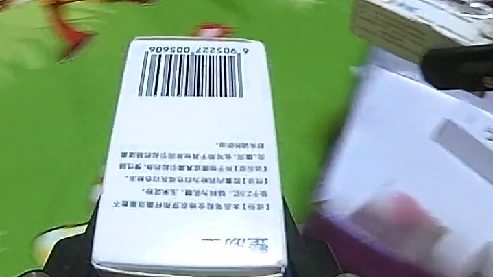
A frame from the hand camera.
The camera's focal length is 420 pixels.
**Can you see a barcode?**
yes

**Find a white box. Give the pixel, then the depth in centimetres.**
437,166, 36 centimetres

